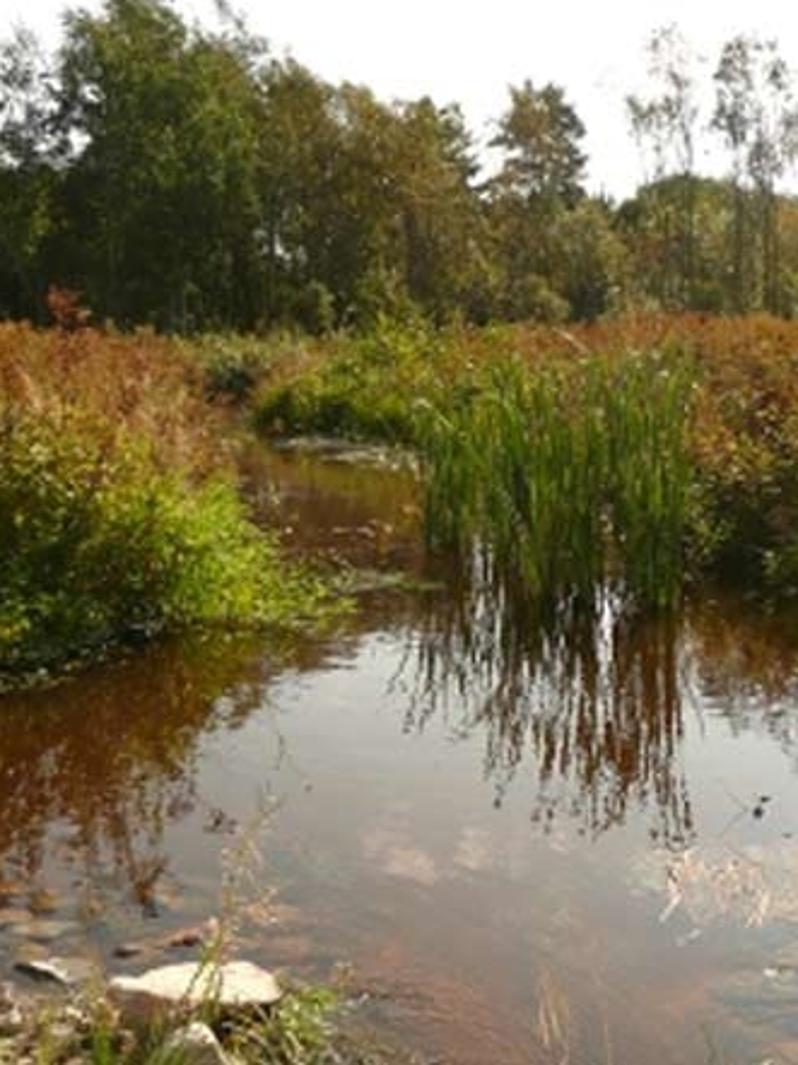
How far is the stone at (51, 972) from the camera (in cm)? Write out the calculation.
Opposite edges: (13, 965), (80, 979)
Real span ≈ 19.2 cm
Span in pixels = √((80 − 13)² + (979 − 965)²) = 68 px
Focal length ≈ 1250 px
Depth = focal length × real span / span in pixels = 1250 × 19.2 / 68 = 352.9 cm
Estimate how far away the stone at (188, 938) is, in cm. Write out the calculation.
Opposite edges: (167, 941), (208, 934)
Real span ≈ 12.3 cm
Span in pixels = √((208 − 167)² + (941 − 934)²) = 42 px
Depth = focal length × real span / span in pixels = 1250 × 12.3 / 42 = 366.1 cm
